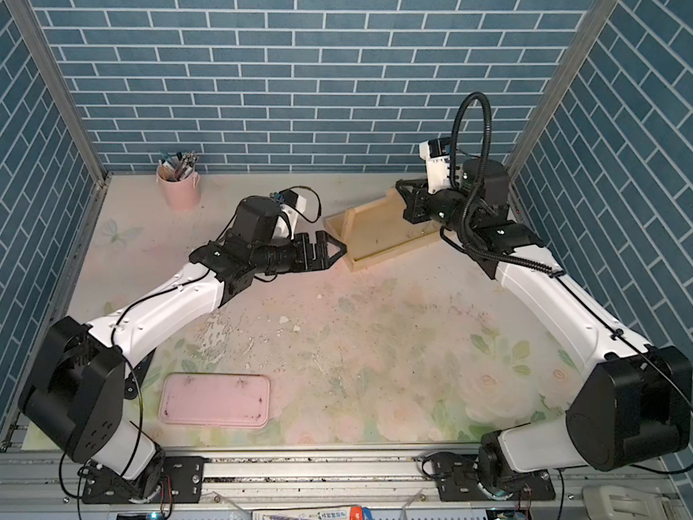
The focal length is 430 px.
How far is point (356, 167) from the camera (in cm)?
127.6
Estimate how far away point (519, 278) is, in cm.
55.7
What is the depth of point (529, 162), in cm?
119.9
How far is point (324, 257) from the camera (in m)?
0.709
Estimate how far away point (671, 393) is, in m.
0.423
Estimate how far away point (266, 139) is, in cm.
118.4
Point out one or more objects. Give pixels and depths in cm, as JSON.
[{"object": "pink pen holder cup", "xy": [183, 195], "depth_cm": 111.3}, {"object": "pens in cup", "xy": [170, 169], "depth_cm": 110.2}]
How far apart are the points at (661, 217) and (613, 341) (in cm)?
46.4
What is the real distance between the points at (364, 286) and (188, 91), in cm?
64.0
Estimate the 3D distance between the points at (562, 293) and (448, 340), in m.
0.446
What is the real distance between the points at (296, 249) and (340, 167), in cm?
57.9
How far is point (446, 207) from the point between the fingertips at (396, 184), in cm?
14.3
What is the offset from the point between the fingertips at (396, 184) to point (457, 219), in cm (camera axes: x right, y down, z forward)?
6.1, 6.5, -14.4
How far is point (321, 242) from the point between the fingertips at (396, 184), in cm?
22.0
